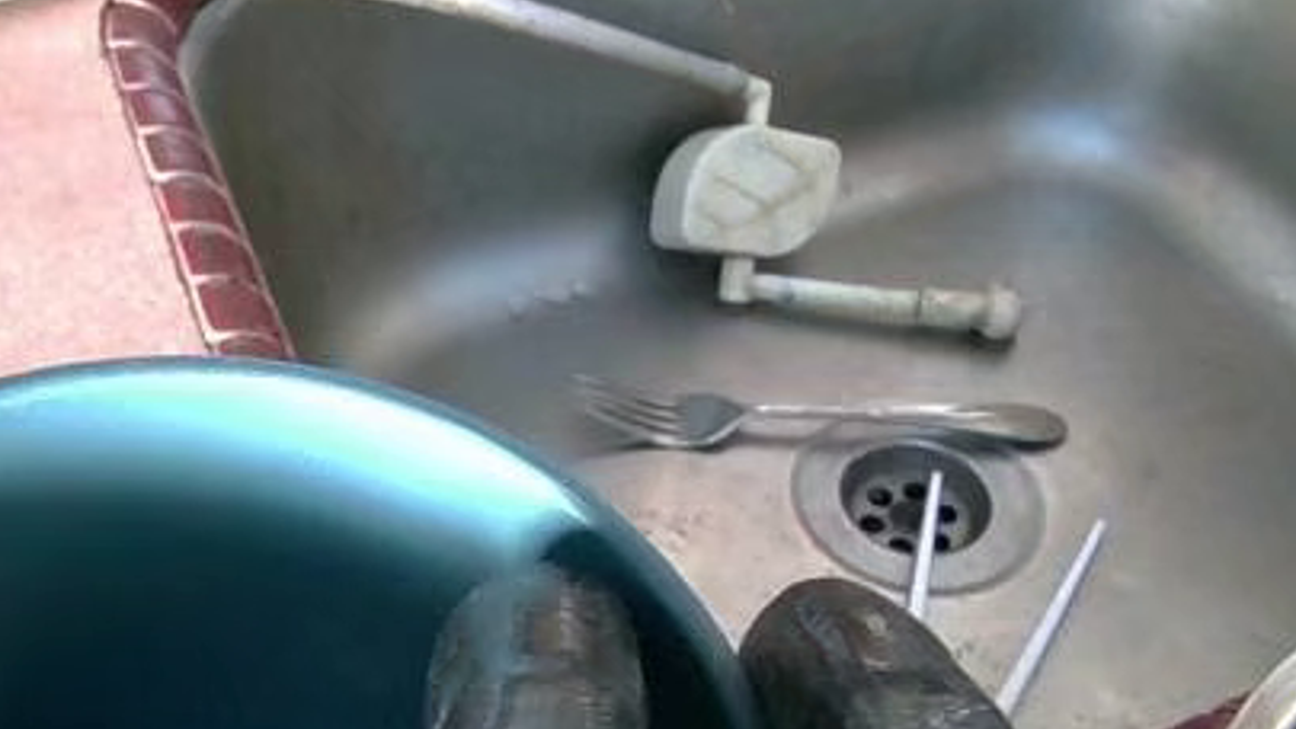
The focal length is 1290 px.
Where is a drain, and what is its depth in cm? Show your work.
Pixel: (859, 481)
Edges: (794, 486), (1038, 537)
Size in pixels = √((1038 − 794)² + (537 − 486)²) = 249 px
Physical size ≈ 8.4 cm
Depth = focal length × physical size ÷ size in pixels = 1290 × 8.4 ÷ 249 = 43.5 cm
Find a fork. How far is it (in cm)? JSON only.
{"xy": [689, 420], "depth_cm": 45.9}
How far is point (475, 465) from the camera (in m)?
0.090
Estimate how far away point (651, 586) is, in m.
0.085
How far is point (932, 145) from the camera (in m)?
0.528
